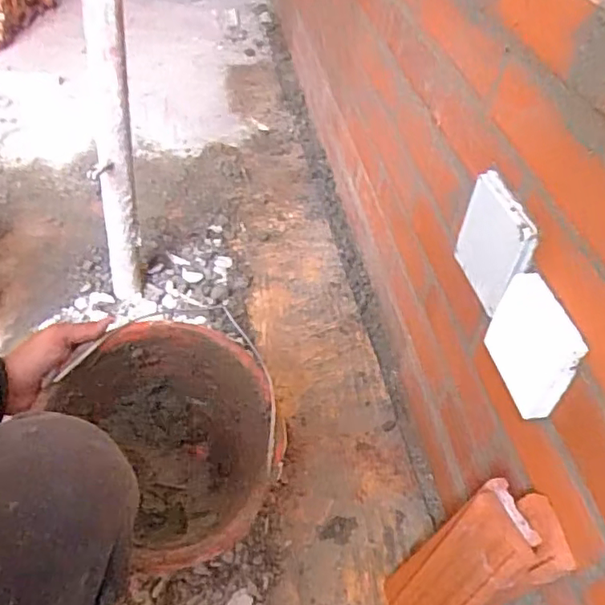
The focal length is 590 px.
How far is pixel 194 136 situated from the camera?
1307 millimetres

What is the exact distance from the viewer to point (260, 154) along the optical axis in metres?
1.224

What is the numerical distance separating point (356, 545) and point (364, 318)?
370mm

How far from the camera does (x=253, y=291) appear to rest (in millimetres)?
951

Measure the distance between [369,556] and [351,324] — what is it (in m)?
0.363

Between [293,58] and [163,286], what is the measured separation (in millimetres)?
935

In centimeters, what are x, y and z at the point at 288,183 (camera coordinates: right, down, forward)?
(-2.8, -23.7, 116.7)

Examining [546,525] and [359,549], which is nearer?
[546,525]

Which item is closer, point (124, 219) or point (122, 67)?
point (122, 67)

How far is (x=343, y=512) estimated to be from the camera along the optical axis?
69.6 centimetres

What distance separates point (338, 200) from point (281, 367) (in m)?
0.417

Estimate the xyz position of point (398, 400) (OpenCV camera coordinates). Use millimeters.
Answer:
(137, 140, 834)

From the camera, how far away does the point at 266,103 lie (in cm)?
143.5

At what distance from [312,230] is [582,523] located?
2.393 ft

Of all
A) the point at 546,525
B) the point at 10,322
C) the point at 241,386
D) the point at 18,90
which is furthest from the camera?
the point at 18,90

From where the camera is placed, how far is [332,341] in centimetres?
89.4

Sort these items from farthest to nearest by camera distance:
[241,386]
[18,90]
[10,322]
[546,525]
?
[18,90]
[10,322]
[241,386]
[546,525]

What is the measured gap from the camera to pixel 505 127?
0.524 metres

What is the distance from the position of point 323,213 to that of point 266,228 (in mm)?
119

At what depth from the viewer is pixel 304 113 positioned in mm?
1376

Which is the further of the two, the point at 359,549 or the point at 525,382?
the point at 359,549

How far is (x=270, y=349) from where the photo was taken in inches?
35.00

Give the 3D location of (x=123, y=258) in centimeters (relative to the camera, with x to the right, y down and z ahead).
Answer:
(-26.7, -6.5, 87.3)
